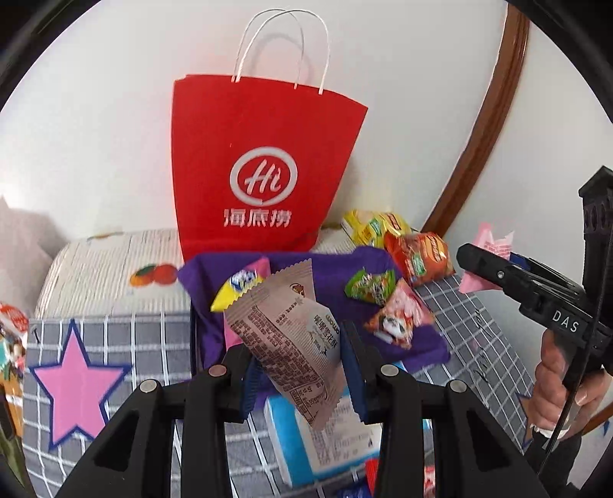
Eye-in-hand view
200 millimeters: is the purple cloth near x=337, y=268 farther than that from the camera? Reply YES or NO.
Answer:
YES
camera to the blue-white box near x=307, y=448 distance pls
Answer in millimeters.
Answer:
155 millimeters
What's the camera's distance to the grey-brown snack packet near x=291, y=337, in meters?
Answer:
0.100 meters
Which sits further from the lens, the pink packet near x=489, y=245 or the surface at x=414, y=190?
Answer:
the surface at x=414, y=190
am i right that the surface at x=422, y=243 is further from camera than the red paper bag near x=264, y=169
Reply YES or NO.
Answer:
YES
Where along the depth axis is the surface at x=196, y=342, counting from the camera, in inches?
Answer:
9.3 inches
